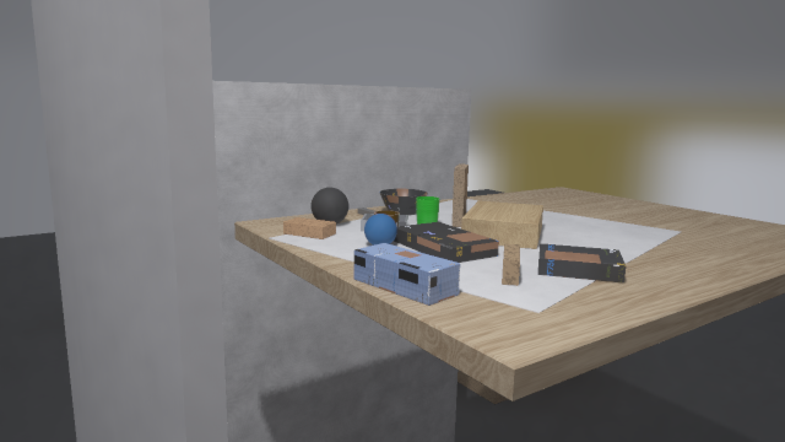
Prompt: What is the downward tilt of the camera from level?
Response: approx. 12°

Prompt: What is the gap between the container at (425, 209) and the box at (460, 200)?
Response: approx. 0.020m

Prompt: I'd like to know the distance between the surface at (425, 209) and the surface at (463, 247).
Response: approx. 0.182m

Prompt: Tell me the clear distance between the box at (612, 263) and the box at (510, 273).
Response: approx. 0.021m

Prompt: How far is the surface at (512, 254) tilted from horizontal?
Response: approx. 1°

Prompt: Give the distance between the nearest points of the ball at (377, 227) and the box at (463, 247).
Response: approx. 0.007m

